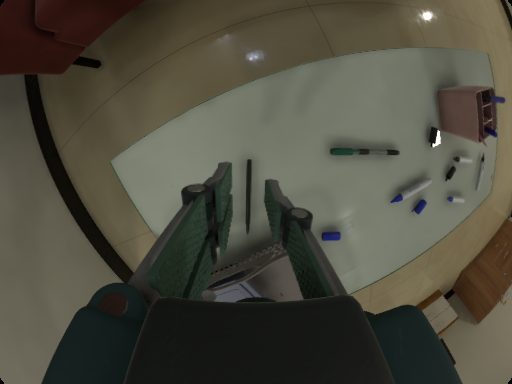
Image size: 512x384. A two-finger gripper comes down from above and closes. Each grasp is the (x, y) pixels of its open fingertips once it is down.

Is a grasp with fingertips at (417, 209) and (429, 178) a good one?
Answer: No

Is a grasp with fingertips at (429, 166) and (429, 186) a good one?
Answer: No

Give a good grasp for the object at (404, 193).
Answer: [[408, 178], [410, 197]]

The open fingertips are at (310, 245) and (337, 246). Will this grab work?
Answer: No

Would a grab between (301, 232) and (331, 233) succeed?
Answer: No

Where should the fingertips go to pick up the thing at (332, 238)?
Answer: [[315, 231], [343, 233]]

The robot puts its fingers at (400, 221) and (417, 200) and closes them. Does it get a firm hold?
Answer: No

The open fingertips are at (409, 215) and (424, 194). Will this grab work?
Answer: Yes

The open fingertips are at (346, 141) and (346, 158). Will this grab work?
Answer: Yes

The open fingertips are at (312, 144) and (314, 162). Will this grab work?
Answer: No

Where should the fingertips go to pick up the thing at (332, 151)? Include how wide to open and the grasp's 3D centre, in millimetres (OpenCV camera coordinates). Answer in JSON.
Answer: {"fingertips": [[364, 160], [366, 141]], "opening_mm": 31, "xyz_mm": [178, -67, 270]}

